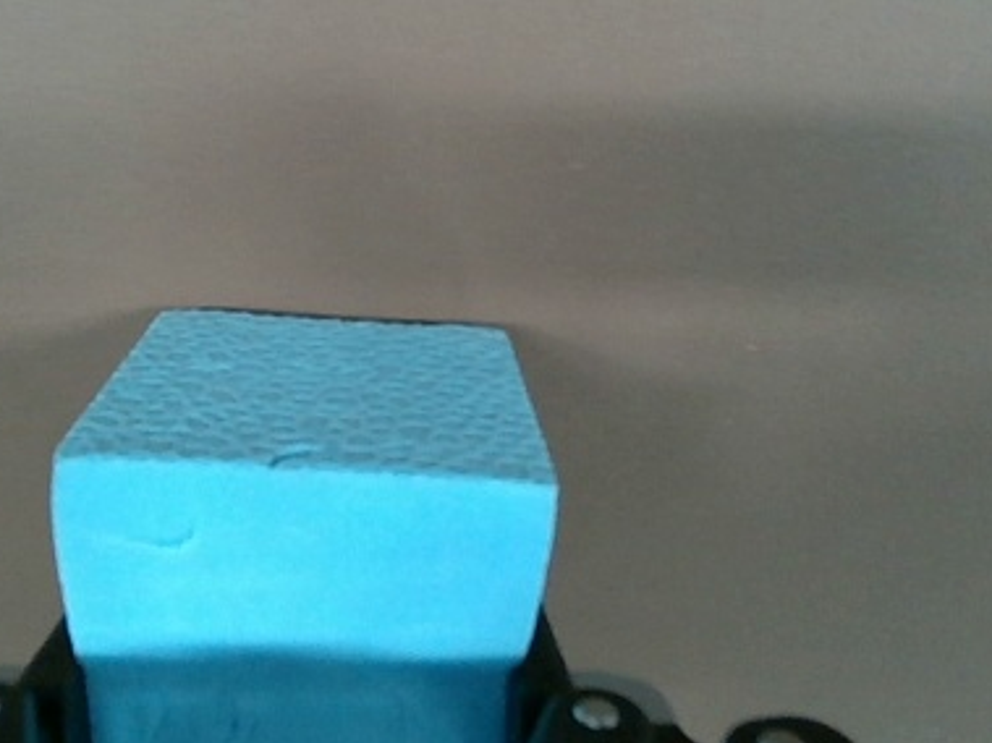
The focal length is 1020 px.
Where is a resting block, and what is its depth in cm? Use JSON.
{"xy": [307, 506], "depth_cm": 12.3}
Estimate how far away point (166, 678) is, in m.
0.128
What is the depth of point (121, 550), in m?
0.124
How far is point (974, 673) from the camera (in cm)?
19.7
